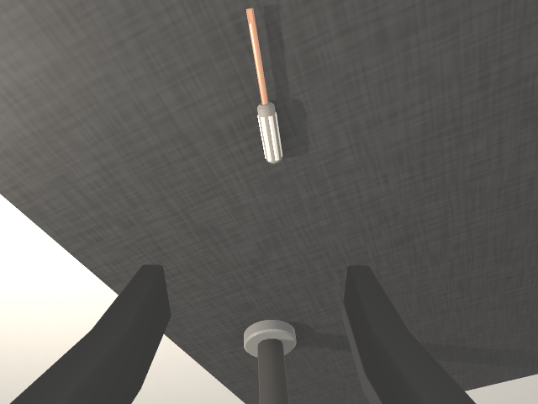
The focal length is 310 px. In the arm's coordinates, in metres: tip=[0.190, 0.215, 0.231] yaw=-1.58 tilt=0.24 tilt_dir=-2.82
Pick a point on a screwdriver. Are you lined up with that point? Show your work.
Screwdriver: at (266, 106)
Where the gripper would land: (247, 85)
Gap right in the picture ≈ 0.017 m
Gap up in the picture ≈ -0.016 m
Picture right, in the arm's axes = (cos(yaw), sin(yaw)) = (cos(-1.58), sin(-1.58)) = (-0.009, -1.000)
Picture up, in the arm's axes = (-sin(yaw), cos(yaw)) = (1.000, -0.009)
Move = gap right × picture right + gap up × picture up = 0.017 × (-0.009, -1.000) + (-0.016) × (1.000, -0.009) = (-0.016, -0.017) m
New position = tip + move = (0.190, 0.215) + (-0.016, -0.017) = (0.174, 0.198) m
Distance to move = √((-0.016)² + (-0.017)²) = 0.023 m
Lined up (within 0.02 m)? 0.023 ≥ 0.02, so no
